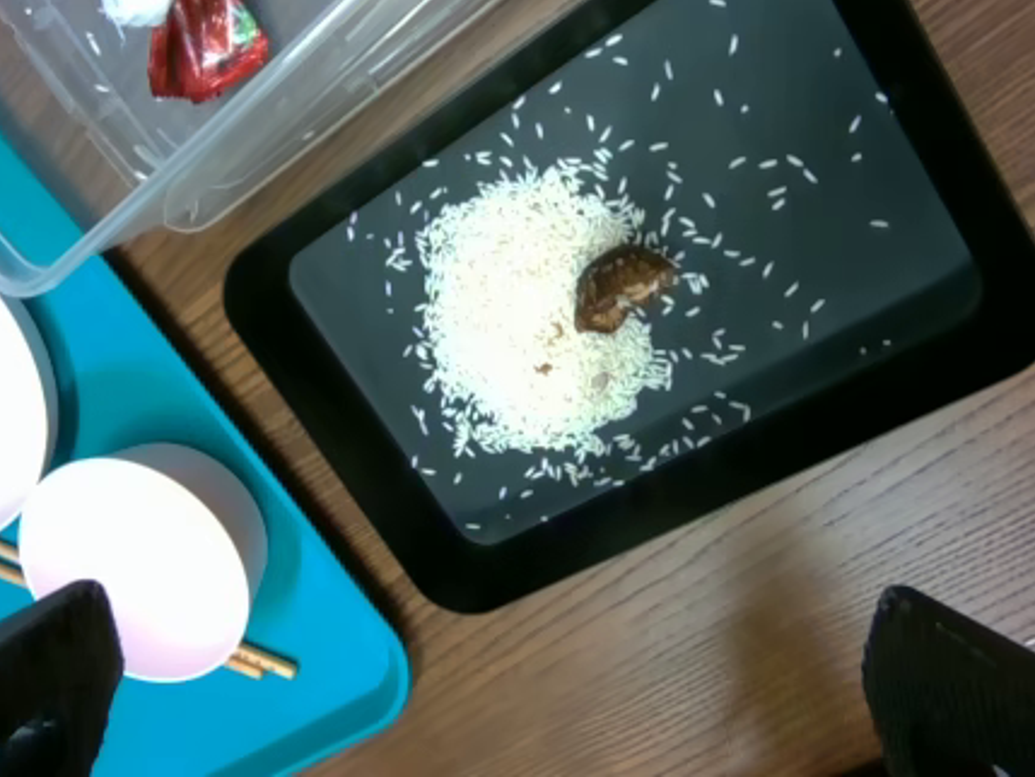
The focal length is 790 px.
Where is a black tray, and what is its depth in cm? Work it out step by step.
Location: (898, 242)
Edge pixels: (314, 434), (953, 94)
Size in pixels = √((953 - 314)² + (434 - 94)²) = 724 px
Real size ≈ 27.6 cm
Depth = focal length · real size / size in pixels = 790 · 27.6 / 724 = 30.1 cm
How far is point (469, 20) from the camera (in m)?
0.301
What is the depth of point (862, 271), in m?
0.303
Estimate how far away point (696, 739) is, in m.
0.387
